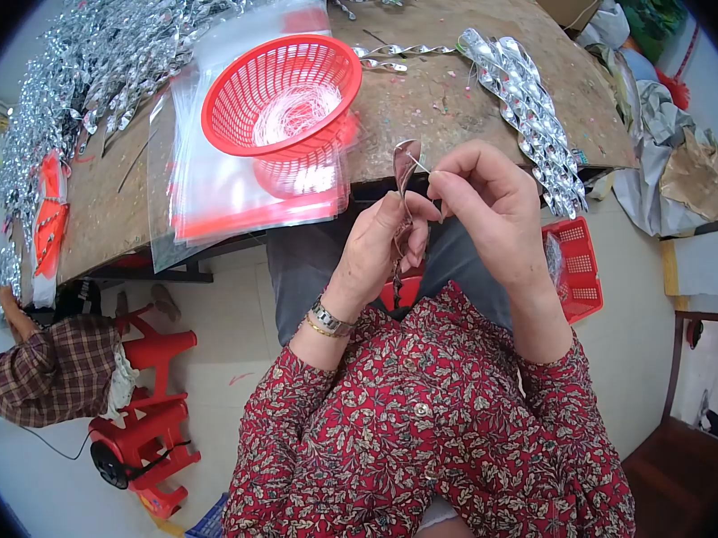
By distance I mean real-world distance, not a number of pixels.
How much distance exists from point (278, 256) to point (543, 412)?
41.7cm

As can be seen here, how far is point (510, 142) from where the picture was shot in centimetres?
30.1

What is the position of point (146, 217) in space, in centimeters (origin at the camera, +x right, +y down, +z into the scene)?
(-33.8, -8.6, 33.7)

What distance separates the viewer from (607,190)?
34.91 inches

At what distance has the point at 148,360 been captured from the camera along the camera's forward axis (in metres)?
0.815

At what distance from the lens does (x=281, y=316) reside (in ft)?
1.366

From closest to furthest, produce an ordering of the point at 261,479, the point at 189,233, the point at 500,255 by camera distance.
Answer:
the point at 500,255 → the point at 261,479 → the point at 189,233

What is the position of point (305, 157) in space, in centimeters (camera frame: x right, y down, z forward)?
(-6.6, -13.8, 31.5)

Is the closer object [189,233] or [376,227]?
[376,227]

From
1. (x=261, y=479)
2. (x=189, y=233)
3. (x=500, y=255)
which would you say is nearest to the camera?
(x=500, y=255)

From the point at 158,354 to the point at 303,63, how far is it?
111.9 centimetres

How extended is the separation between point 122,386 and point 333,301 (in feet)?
3.117

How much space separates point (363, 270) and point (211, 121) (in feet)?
0.815

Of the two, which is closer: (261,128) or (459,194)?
(459,194)

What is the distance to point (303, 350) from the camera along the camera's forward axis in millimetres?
282

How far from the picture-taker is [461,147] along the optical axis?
16.4 centimetres

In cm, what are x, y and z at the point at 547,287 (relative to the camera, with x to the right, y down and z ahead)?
(15.2, 1.4, 18.4)

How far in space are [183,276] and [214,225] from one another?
0.925 m

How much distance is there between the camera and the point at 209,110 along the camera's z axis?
251 mm

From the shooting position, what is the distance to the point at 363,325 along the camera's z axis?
15.18 inches

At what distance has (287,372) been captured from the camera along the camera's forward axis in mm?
284

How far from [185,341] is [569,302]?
1.703 metres
